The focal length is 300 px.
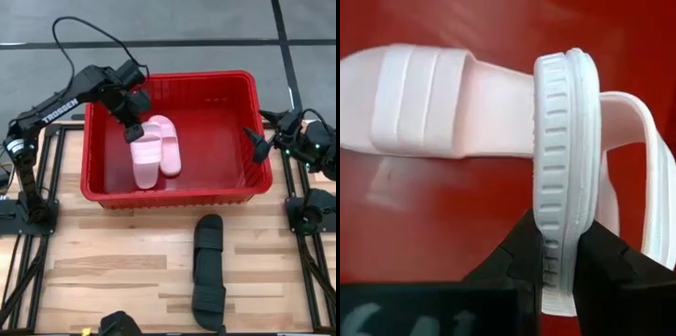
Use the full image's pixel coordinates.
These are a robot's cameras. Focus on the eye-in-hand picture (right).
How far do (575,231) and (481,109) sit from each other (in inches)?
8.27

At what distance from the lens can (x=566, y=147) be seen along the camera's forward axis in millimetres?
81

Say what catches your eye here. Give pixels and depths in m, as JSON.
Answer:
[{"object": "pink slide", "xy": [564, 168], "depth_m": 0.080}]

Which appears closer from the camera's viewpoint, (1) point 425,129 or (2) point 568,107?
(2) point 568,107

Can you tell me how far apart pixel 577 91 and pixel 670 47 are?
1.115 ft

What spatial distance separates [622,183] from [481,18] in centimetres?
22.7

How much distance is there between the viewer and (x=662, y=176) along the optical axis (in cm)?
11.5

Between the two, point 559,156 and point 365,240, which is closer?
point 559,156

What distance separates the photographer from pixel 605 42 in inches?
13.11

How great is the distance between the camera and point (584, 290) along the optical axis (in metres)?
0.08

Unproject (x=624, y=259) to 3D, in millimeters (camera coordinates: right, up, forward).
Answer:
(26, -20, 66)

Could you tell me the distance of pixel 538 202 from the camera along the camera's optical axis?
8.2 cm

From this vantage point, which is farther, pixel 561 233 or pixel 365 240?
pixel 365 240

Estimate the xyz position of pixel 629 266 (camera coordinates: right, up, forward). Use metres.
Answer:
(0.026, -0.021, 0.062)

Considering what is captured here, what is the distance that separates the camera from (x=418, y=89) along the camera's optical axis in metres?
0.24

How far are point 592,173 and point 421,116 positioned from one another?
0.19m

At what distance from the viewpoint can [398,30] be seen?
0.30 m

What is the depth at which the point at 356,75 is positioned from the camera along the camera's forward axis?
0.25 meters
